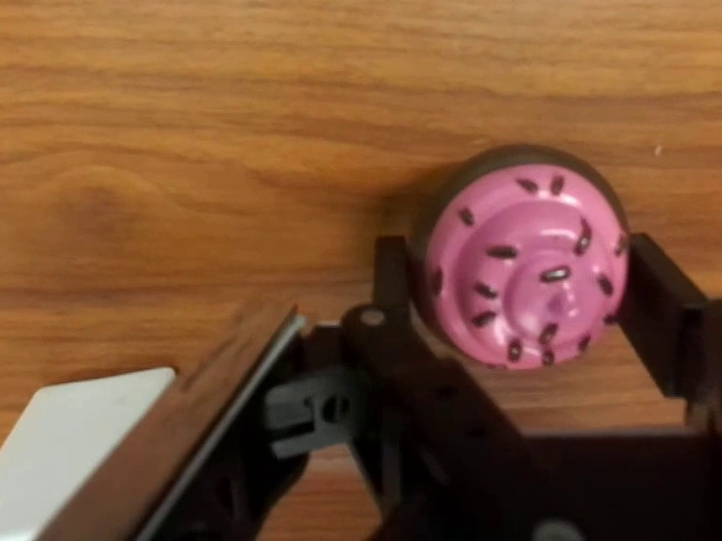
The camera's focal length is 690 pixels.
the cupcake est. width: 46 mm
lens-to-cupcake distance: 143 mm
